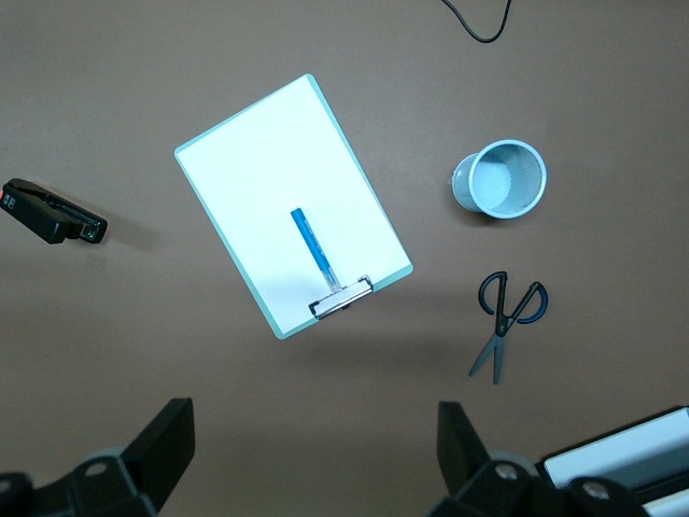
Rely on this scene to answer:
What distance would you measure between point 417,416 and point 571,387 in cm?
22.7

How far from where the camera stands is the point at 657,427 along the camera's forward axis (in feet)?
1.912

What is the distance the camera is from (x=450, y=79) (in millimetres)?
563

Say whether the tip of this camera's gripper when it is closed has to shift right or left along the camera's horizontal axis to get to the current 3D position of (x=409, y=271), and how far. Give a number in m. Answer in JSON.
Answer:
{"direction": "right", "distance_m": 0.099}

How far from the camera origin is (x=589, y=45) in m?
0.551

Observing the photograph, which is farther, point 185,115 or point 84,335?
point 84,335

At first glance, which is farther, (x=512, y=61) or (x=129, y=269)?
(x=129, y=269)

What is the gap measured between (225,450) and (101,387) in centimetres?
21.1

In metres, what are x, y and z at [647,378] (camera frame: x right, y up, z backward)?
(0.433, -0.170, -0.595)

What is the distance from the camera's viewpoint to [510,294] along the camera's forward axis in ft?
1.934

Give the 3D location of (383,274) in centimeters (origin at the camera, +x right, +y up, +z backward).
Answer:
(5.2, -1.9, -59.1)

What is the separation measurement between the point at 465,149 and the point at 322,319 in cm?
31.2

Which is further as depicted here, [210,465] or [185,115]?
[210,465]

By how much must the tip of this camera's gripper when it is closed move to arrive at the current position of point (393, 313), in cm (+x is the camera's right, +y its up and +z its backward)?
(7.7, -1.7, -43.5)

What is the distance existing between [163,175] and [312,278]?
259 millimetres

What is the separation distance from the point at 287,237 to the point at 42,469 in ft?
1.746

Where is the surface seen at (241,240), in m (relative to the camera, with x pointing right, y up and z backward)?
(-0.150, 0.028, -0.595)

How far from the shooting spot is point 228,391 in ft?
2.034

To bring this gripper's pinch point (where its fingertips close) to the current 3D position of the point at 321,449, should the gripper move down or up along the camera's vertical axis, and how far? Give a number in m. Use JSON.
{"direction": "down", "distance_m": 0.225}

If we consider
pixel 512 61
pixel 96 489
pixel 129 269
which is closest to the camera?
pixel 96 489

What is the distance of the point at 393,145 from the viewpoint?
57.5cm

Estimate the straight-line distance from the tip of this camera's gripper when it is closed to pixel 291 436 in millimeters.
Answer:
509

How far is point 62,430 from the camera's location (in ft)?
2.087

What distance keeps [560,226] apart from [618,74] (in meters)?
0.214

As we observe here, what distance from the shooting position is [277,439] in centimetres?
62.5

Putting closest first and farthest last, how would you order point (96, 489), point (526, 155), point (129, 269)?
point (96, 489), point (526, 155), point (129, 269)

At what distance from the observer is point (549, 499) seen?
0.333 feet
